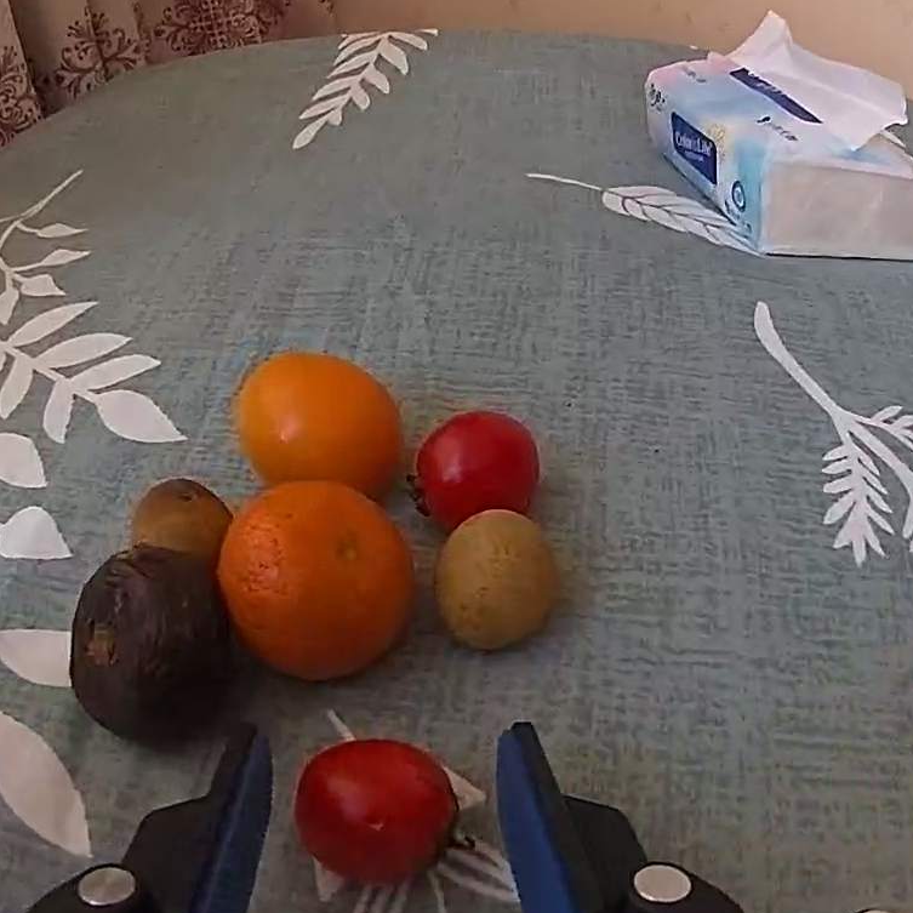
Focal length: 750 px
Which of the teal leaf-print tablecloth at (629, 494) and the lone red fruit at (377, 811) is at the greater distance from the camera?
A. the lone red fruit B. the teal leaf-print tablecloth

B

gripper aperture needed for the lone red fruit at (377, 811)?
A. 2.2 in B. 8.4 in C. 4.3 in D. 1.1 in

D

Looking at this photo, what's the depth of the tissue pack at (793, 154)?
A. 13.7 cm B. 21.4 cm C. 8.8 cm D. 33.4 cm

B

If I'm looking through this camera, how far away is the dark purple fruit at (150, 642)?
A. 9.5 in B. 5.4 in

B

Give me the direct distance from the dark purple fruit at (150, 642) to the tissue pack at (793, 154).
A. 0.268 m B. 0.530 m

A

